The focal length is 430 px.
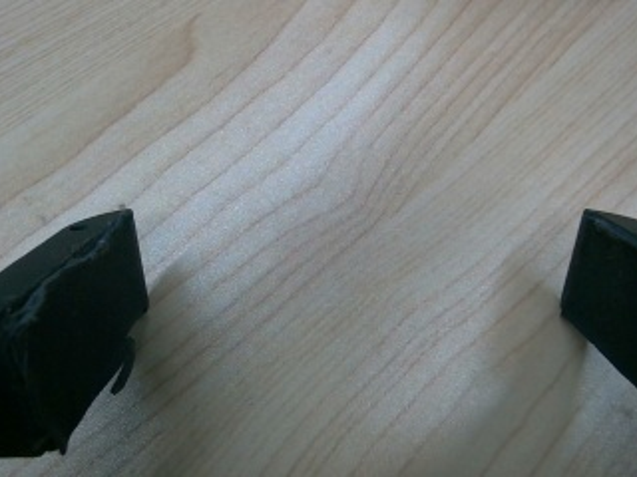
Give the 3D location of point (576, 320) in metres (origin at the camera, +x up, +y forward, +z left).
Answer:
(-0.017, 0.089, -0.054)

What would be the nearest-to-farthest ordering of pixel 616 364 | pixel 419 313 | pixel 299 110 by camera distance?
1. pixel 616 364
2. pixel 419 313
3. pixel 299 110

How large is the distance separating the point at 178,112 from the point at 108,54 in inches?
1.20

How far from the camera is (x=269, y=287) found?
0.096 meters

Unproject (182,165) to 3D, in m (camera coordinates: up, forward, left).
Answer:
(0.018, 0.108, 0.034)

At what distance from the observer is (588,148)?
0.110 meters

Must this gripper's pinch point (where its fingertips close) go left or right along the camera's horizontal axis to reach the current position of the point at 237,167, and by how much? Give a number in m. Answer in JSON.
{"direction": "left", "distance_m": 0.031}

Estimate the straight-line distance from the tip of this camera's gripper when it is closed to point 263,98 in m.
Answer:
0.052

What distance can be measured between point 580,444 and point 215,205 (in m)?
0.093

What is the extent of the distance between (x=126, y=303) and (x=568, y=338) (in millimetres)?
90

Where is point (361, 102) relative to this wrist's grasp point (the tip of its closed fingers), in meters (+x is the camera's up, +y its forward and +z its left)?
(0.043, 0.004, 0.000)

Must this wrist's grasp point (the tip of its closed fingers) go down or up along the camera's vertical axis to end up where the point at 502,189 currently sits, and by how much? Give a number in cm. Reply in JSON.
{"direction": "up", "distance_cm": 1.8}

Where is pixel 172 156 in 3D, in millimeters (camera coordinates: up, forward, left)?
(21, 109, 37)

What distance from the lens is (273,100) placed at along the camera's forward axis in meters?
0.116

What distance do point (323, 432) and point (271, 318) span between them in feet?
0.083

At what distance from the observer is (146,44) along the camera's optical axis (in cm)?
12.4

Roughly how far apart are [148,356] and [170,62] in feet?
0.265

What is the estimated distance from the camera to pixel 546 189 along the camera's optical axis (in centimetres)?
10.6

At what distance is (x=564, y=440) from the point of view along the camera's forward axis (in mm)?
84

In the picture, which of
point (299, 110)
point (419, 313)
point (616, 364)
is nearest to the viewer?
point (616, 364)

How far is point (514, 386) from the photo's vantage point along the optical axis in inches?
3.48

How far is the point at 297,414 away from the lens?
0.283ft

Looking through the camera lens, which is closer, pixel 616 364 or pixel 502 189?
pixel 616 364

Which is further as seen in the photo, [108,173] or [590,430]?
[108,173]

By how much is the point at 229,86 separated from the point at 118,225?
0.190ft

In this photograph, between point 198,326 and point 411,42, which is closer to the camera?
point 198,326

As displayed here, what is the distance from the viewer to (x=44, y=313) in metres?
0.059
